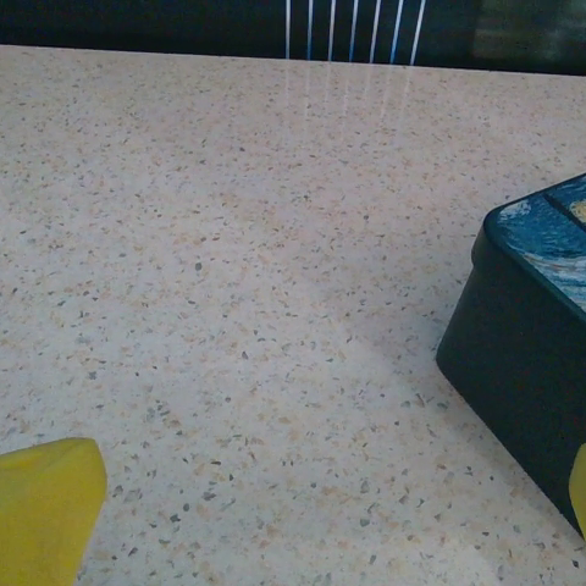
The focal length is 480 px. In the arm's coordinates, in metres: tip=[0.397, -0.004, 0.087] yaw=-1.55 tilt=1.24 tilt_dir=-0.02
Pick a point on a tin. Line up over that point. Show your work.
Tin: pixel (574, 330)
Where the gripper would land: (314, 570)
Offset right in the picture ≈ 0.066 m
Offset up in the picture ≈ 0.043 m
Picture right, in the arm's axes = (cos(yaw), sin(yaw)) = (cos(-1.55), sin(-1.55)) = (0.021, -1.000)
Picture up, in the arm's axes = (-sin(yaw), cos(yaw)) = (1.000, 0.021)
Move = offset right × picture right + offset up × picture up = 0.066 × (0.021, -1.000) + 0.043 × (1.000, 0.021) = (0.044, -0.065) m
Target = tip + move = (0.397, -0.004) + (0.044, -0.065) = (0.441, -0.069) m
Distance to move = √(0.044² + (-0.065)²) = 0.078 m
Lined up before the move (within 0.02 m)? 0.078 ≥ 0.02, so no
